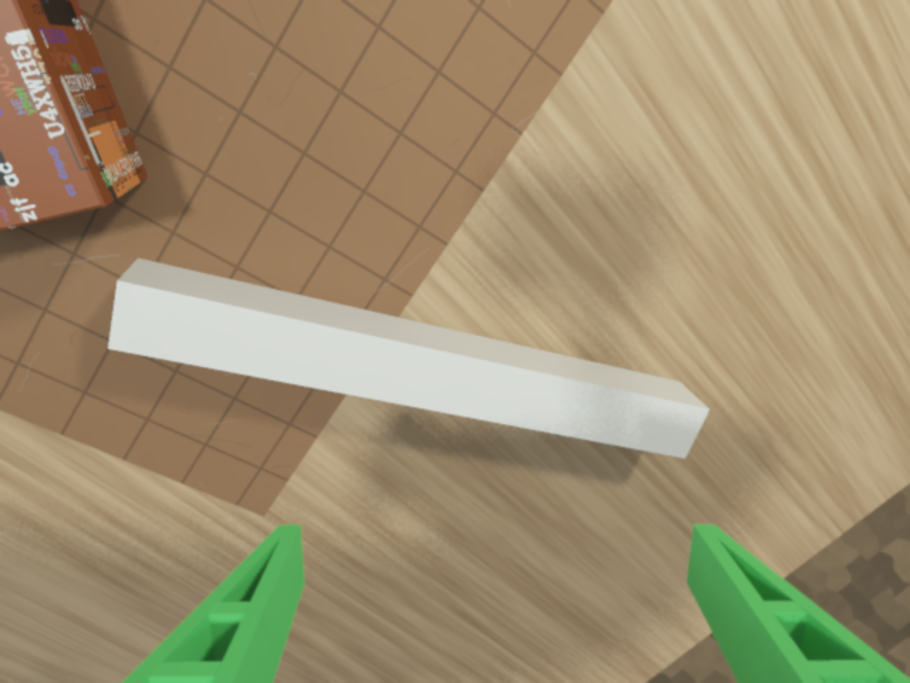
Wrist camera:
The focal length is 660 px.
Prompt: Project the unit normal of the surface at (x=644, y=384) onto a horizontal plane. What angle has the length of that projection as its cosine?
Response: around 0 deg

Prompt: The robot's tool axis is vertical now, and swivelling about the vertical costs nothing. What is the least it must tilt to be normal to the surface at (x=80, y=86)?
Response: around 90 deg

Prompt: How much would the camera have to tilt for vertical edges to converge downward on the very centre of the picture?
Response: around 26 deg

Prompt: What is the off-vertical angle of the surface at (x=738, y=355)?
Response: around 90 deg

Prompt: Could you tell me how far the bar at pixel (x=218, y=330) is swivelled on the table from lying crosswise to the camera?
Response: around 18 deg

